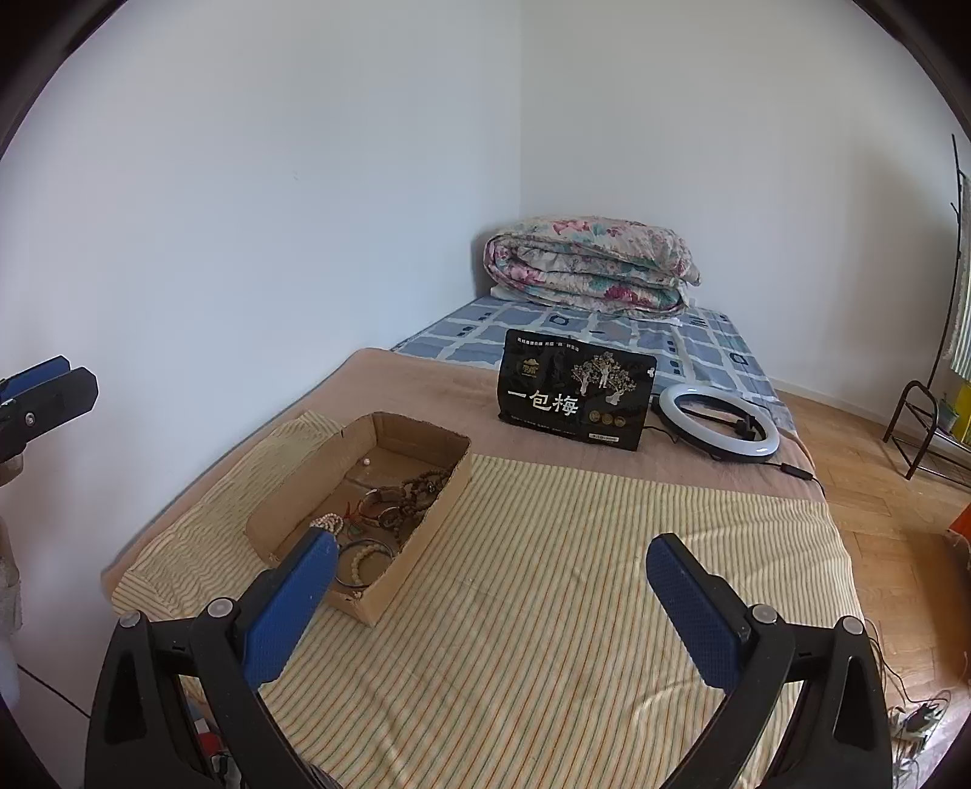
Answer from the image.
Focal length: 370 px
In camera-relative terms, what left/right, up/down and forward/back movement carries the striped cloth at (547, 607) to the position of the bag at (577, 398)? Right 3.0 in / up 8.6 in / forward 8.7 in.
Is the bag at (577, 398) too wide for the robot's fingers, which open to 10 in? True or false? False.
